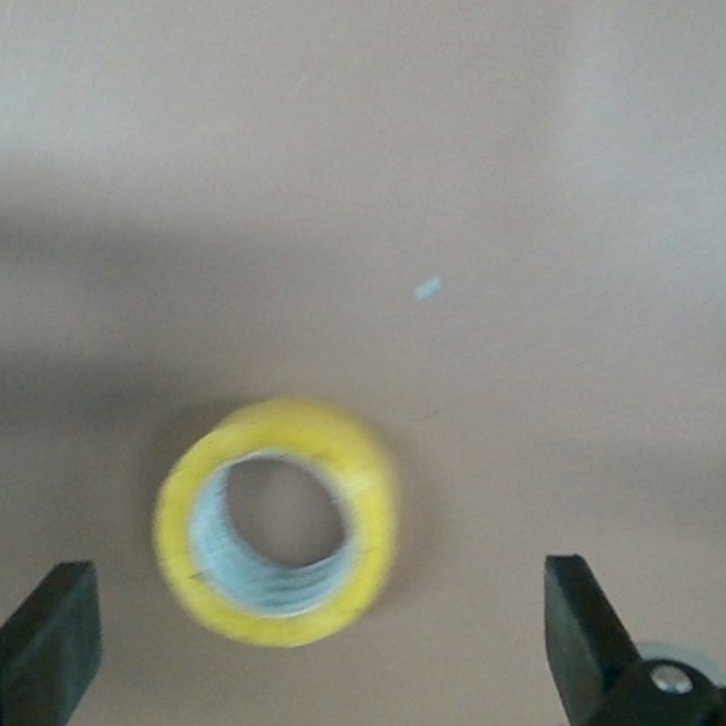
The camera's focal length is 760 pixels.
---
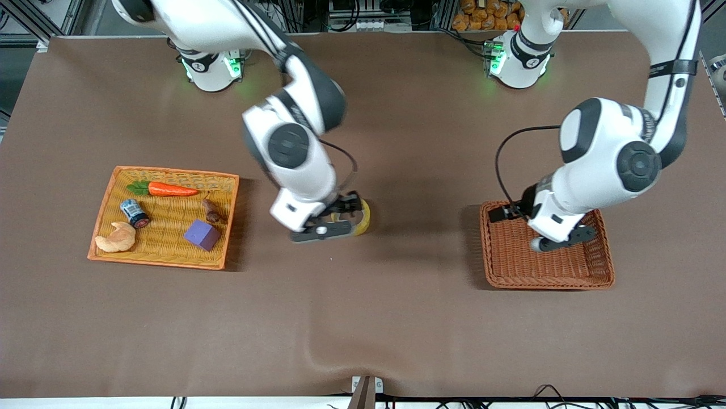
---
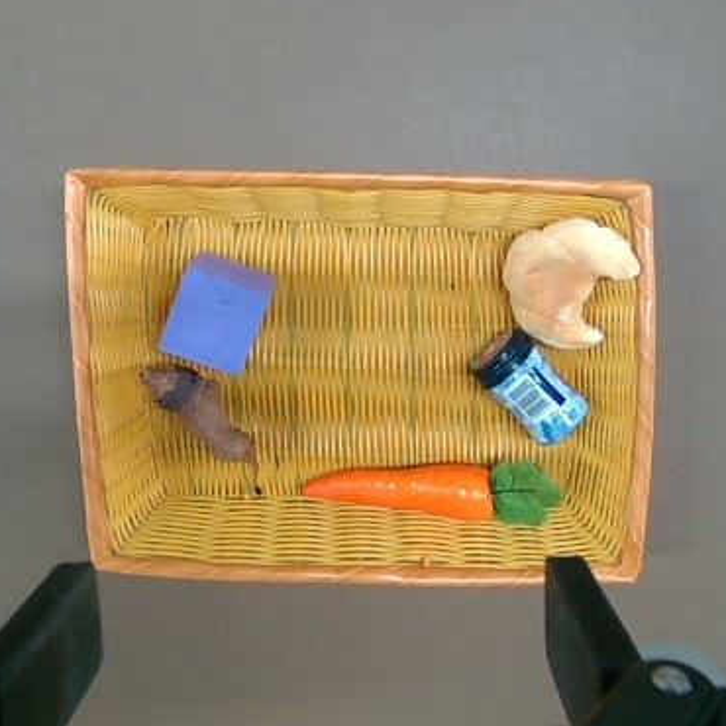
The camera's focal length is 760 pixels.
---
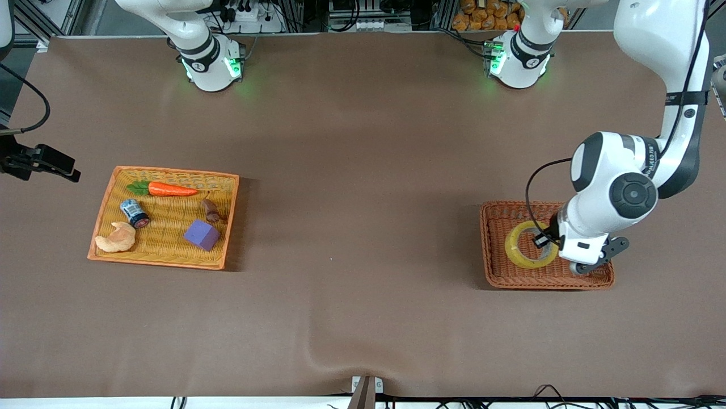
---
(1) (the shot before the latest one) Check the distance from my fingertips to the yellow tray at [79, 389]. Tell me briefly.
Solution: 39.9 cm.
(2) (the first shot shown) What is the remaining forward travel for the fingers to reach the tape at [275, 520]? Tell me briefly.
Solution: The tape at [275, 520]: 23.3 cm.
